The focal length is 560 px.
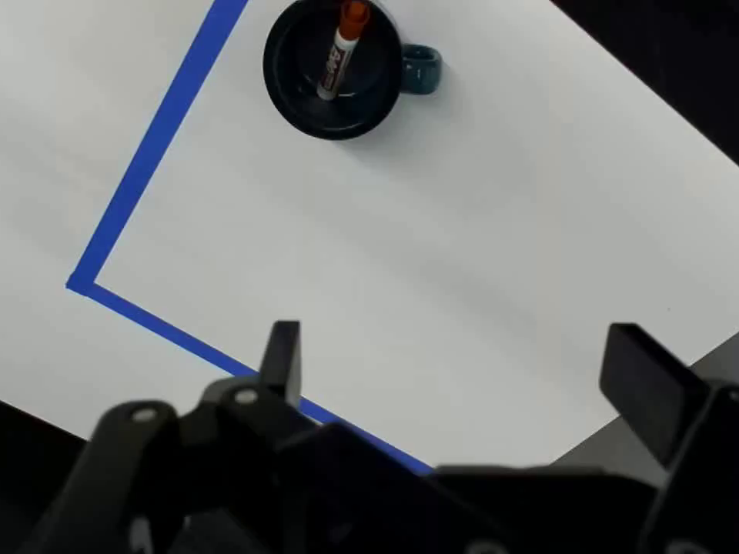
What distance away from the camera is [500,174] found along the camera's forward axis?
54.6 centimetres

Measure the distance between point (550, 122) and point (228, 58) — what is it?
0.294m

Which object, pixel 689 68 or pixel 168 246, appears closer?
pixel 168 246

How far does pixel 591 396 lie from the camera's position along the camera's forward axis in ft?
2.273

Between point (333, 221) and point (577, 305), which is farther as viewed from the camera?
point (577, 305)

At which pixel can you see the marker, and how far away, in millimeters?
(342, 52), 414 millimeters

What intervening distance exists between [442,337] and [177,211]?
323mm

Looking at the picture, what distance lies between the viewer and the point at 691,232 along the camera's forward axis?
572 millimetres

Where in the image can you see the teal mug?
(378, 80)

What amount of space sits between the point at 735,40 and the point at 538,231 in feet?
3.177

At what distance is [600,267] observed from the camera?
59.7 cm

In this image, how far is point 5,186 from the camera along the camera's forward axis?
571 millimetres

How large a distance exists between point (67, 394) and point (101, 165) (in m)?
0.340

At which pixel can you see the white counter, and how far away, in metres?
(463, 231), 0.581 metres

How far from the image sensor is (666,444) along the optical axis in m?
0.133

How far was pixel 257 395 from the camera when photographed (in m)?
0.115

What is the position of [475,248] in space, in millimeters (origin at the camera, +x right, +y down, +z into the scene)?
(109, -30, 590)

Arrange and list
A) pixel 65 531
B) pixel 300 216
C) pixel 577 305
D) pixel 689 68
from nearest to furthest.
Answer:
pixel 65 531 → pixel 300 216 → pixel 577 305 → pixel 689 68

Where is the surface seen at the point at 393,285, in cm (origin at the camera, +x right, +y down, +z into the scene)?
(2.6, 1.0, 61.8)

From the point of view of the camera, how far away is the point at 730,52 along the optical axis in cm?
122.1
